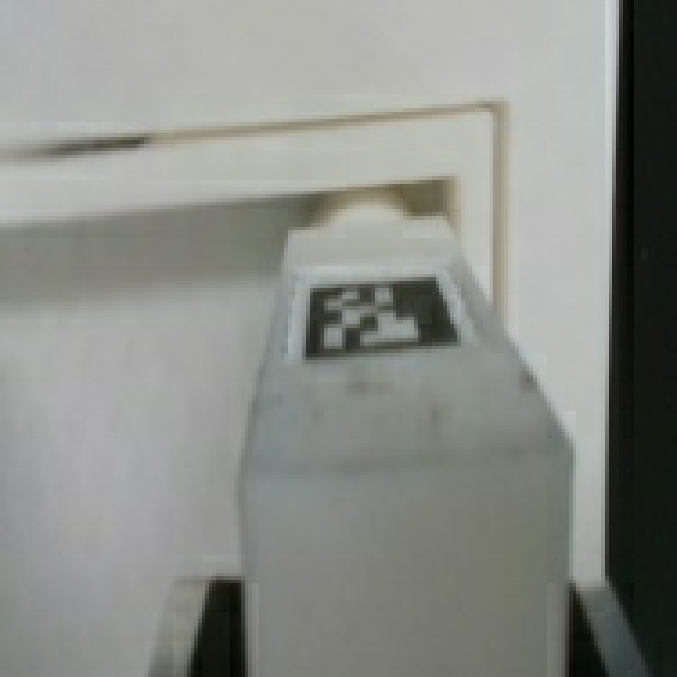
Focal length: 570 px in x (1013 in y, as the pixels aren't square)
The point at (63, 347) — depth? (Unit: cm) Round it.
15 cm
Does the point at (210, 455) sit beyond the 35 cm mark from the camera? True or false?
false
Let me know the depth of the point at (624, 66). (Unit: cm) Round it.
13 cm
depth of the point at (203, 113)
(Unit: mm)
112 mm
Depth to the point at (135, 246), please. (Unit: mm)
142 mm
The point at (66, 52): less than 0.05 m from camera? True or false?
false
